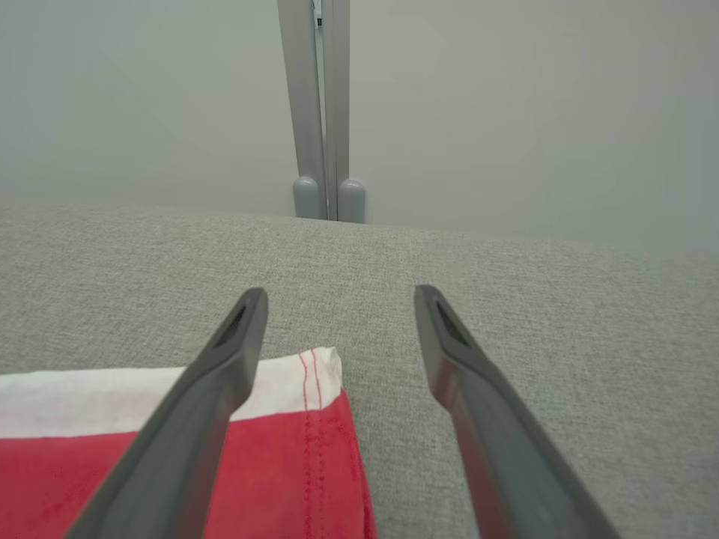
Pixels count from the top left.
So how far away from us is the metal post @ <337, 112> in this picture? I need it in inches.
Approx. 18.1 inches
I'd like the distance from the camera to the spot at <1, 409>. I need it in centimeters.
Approx. 11.8 centimeters
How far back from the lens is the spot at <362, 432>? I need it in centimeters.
Approx. 13.9 centimeters
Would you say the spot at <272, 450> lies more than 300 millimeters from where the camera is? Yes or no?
No
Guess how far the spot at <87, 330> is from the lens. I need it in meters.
Approx. 0.169 meters
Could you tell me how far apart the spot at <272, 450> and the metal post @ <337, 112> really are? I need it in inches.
Approx. 16.7 inches
